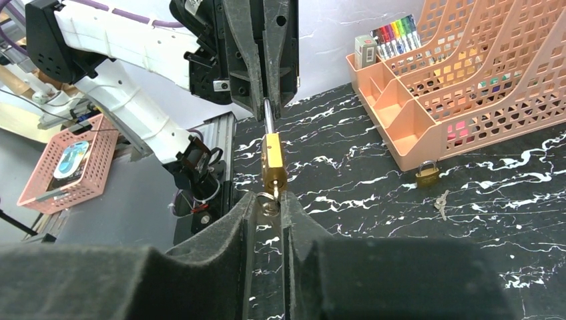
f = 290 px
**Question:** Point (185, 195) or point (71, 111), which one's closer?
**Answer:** Point (185, 195)

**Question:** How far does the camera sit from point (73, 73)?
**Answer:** 41.7 cm

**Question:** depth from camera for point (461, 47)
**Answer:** 54.5 cm

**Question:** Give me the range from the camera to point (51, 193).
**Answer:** 77.3 cm

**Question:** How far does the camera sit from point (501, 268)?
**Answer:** 37.4 cm

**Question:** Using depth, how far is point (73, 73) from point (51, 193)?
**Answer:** 52.3 cm

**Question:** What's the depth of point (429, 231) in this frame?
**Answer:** 43.8 cm

